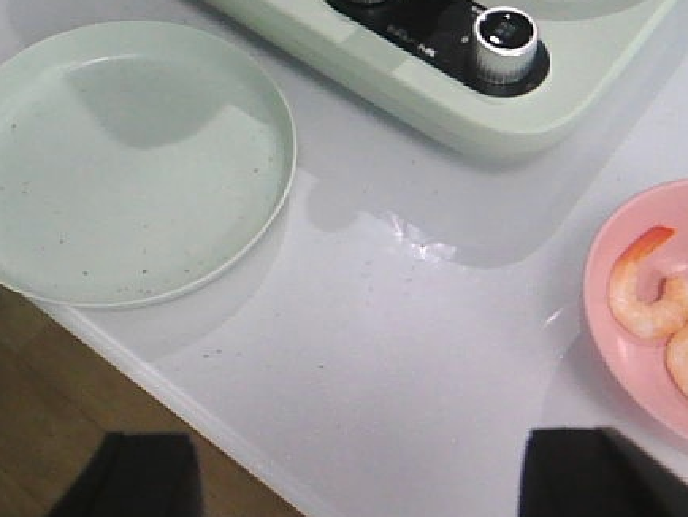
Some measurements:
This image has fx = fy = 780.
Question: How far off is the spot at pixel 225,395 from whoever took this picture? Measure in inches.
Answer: Approximately 14.6in.

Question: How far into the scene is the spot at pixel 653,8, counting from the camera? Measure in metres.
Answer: Approximately 0.419m.

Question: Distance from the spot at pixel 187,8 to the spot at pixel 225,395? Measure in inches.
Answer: Approximately 10.2in.

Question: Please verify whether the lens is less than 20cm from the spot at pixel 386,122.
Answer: No.

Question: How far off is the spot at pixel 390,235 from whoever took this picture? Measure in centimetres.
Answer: Approximately 41.7cm.

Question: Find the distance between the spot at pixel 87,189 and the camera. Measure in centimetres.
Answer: Approximately 42.4cm.

